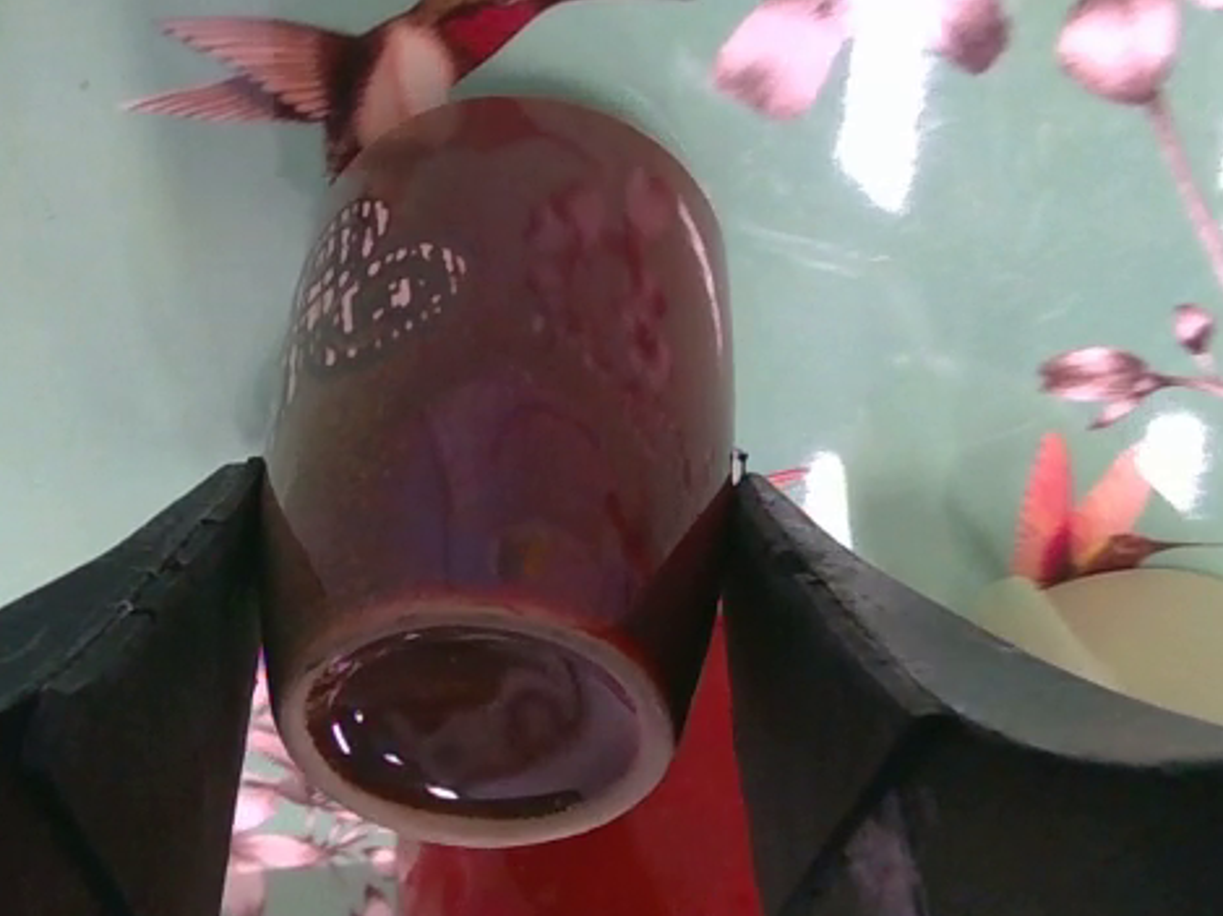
The physical width of the red mug at pixel (499, 455) comes out to 5.3 cm.
